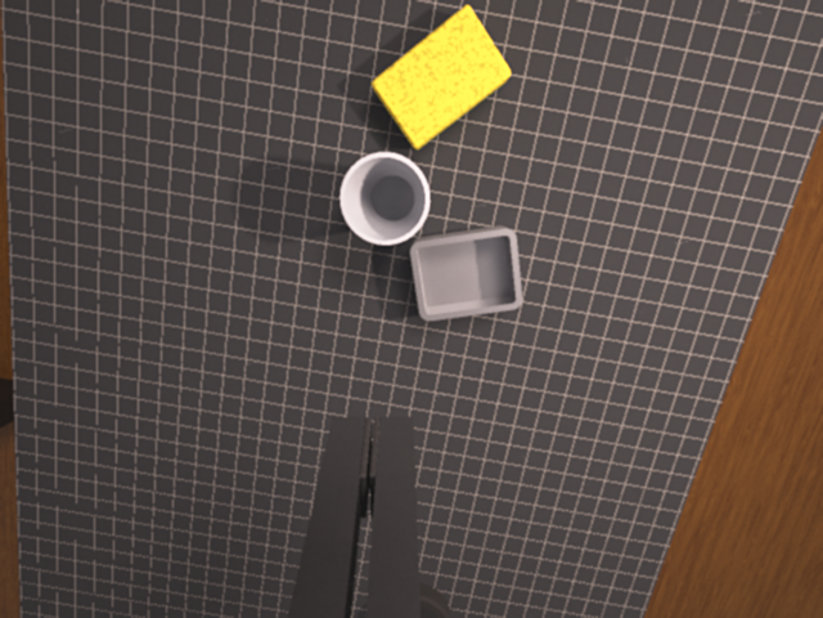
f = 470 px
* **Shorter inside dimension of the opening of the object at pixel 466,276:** 2.4 inches
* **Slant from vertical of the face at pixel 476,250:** 90°
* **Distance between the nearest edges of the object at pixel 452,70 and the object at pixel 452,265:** 3.0 inches
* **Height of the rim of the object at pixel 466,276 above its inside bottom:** 1.2 inches
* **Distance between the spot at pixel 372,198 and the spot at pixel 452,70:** 4.9 inches
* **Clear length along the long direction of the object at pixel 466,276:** 3.2 inches
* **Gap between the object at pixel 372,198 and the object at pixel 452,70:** 0.8 inches
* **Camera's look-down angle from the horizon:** 76°
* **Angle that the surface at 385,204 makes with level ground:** 0°
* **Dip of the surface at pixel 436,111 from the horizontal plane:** 0°
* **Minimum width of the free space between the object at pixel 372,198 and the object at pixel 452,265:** 0.6 inches
